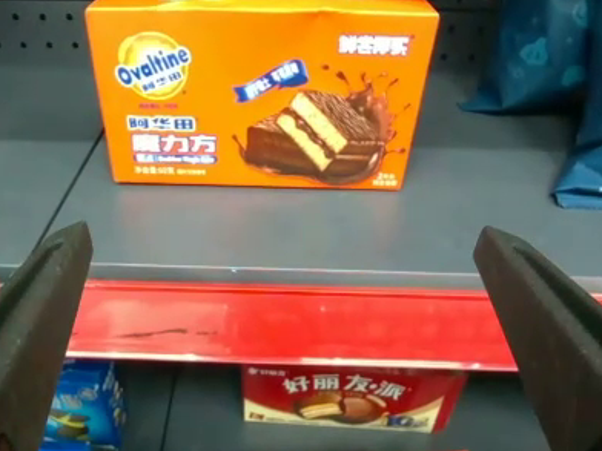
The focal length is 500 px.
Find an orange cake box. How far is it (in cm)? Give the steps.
Location: (261, 85)
Endpoints: (97, 84), (422, 93)
Size in pixels = sqrt((422 - 97)^2 + (93 - 84)^2) = 325 px
Real size ≈ 18.5 cm
Depth = focal length * real size / size in pixels = 500 * 18.5 / 325 = 28.5 cm
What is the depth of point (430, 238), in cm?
27.4
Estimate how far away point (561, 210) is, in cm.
29.6
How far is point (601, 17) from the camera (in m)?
0.323
